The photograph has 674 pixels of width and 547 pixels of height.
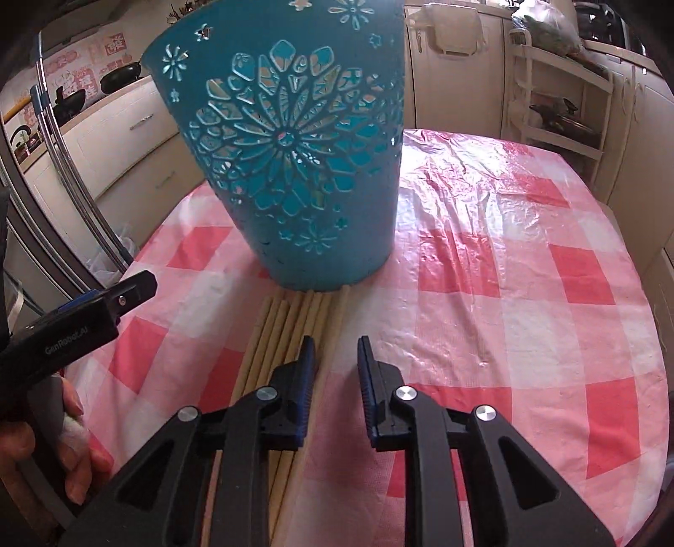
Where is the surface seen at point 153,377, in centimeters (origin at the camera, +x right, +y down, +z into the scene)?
(-12.5, 6.5, 13.6)

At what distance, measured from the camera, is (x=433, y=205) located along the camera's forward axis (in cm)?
19.8

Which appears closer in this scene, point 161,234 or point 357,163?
point 357,163

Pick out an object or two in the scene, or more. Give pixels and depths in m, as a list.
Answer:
- table (525, 294): 0.131 m

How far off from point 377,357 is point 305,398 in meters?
0.056

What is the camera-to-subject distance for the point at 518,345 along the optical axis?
0.114 meters

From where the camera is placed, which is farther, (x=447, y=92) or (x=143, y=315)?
(x=447, y=92)

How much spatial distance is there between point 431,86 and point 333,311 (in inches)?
40.53

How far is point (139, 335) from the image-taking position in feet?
0.527

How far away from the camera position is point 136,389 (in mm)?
129

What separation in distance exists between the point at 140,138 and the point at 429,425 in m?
1.317

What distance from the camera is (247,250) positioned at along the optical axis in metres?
0.201

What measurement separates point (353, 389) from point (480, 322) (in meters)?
0.079

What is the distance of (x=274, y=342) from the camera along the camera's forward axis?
0.142m

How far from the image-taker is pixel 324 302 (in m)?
0.155

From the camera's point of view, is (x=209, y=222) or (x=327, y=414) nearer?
(x=327, y=414)

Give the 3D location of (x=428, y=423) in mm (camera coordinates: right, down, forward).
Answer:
(27, 41, 64)

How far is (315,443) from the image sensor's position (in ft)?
0.340
